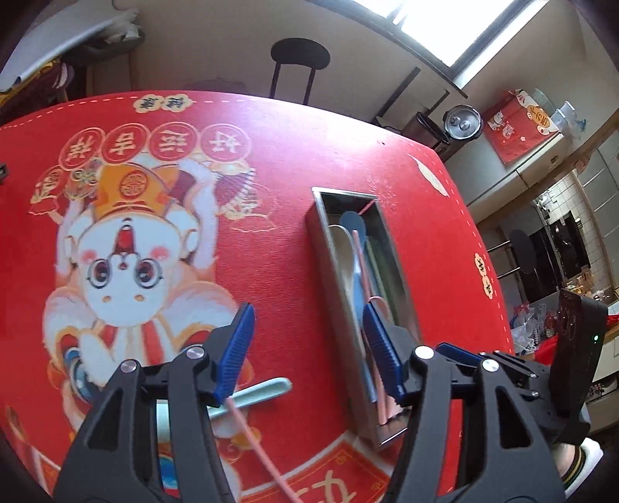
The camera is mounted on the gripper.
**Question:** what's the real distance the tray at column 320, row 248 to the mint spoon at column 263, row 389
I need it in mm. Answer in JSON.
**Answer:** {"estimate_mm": 155}

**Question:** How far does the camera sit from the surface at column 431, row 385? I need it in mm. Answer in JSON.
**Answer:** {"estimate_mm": 57}

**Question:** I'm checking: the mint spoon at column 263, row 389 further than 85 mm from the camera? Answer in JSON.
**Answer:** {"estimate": true}

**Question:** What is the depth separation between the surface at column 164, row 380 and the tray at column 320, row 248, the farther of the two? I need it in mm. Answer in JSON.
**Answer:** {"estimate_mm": 198}

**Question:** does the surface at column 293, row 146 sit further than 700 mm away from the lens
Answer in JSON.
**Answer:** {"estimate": false}

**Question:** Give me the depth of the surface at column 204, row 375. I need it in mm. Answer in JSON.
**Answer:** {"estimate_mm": 64}

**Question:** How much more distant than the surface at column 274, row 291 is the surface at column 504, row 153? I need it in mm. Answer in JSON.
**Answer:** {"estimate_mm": 938}

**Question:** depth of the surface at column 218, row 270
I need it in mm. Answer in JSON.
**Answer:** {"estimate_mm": 219}

